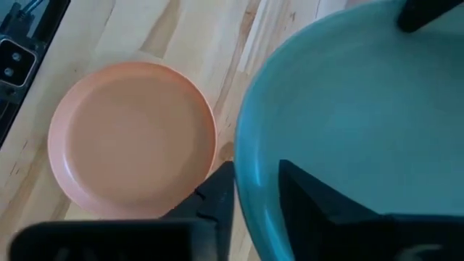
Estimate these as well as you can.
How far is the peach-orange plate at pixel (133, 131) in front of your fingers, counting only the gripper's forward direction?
17.3 centimeters
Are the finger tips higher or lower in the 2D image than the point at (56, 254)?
higher
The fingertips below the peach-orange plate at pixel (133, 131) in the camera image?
yes
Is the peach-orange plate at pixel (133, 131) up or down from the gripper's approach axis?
down
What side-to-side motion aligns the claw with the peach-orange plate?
left by 13.8 centimeters
